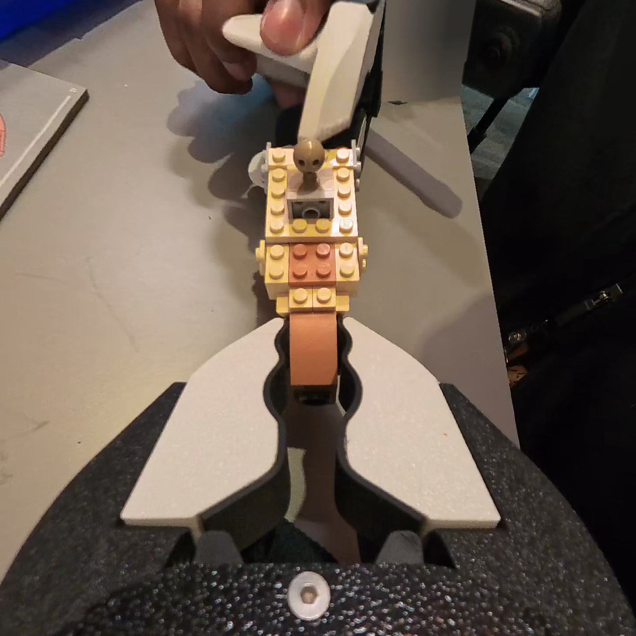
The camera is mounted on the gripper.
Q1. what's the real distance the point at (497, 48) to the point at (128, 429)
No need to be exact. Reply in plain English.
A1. Straight line: 26 centimetres.

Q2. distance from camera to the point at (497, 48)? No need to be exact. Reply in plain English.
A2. The camera is 21 centimetres from the point at (497, 48).

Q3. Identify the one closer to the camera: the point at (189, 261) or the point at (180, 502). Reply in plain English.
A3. The point at (180, 502), it seems.

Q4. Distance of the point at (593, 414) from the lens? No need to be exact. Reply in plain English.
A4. The depth is 20 centimetres.

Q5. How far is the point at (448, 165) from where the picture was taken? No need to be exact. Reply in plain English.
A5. About 31 centimetres from the camera.

